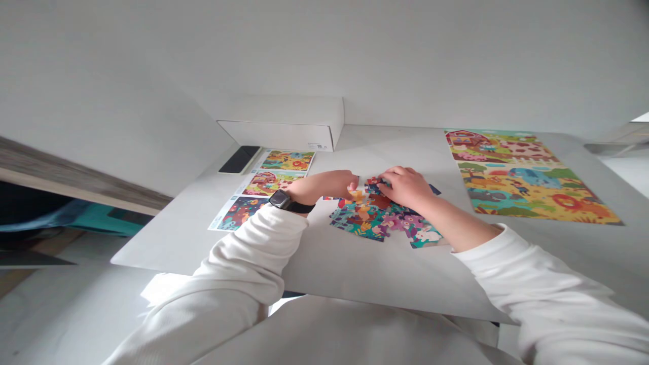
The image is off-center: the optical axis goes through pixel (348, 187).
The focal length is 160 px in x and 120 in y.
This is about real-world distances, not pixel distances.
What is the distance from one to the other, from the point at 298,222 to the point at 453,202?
384mm

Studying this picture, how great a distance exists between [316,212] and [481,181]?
1.557 feet

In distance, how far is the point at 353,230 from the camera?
36.6 centimetres

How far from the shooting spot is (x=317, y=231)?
1.219 feet

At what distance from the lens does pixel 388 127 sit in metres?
0.683

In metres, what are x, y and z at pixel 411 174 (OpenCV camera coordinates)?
(0.139, -0.039, 0.351)

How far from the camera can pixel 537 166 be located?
19.50 inches

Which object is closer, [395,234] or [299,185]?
[299,185]

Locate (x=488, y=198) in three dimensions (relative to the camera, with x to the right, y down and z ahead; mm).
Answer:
(365, 38, 418)

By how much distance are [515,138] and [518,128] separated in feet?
1.144

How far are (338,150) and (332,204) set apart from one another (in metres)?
0.270

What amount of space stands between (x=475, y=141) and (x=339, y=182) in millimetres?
569

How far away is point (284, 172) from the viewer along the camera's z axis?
1.633ft

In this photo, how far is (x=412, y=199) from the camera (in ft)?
1.056

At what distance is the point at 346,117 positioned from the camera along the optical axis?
67.6 centimetres

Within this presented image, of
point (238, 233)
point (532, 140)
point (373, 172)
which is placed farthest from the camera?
point (532, 140)

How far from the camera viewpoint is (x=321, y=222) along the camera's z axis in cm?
38.2

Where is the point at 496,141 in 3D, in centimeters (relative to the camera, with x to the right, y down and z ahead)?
(52.9, -21.7, 57.2)

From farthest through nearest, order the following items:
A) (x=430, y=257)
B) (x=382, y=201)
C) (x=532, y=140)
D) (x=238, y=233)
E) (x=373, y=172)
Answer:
(x=532, y=140)
(x=373, y=172)
(x=382, y=201)
(x=430, y=257)
(x=238, y=233)

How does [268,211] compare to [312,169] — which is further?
[312,169]

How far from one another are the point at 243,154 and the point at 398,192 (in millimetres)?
608

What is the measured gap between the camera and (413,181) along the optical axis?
33.0 centimetres

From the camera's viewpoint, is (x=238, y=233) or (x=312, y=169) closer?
(x=238, y=233)
